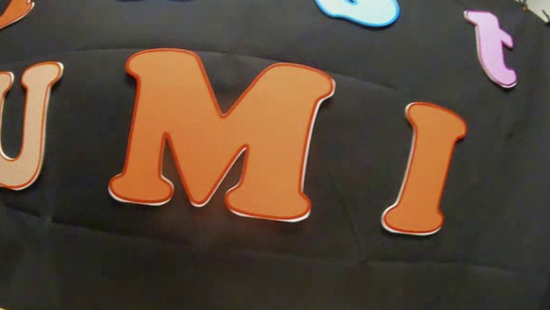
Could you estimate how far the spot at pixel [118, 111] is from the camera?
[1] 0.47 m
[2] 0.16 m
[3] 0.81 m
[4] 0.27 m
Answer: 1
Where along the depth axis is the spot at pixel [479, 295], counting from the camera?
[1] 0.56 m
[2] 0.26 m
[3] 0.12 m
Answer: 1
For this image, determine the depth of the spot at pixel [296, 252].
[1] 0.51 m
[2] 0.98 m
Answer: 1
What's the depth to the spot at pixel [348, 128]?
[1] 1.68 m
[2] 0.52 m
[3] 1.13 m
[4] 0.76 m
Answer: 2
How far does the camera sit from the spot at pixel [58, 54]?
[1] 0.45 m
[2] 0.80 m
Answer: 1
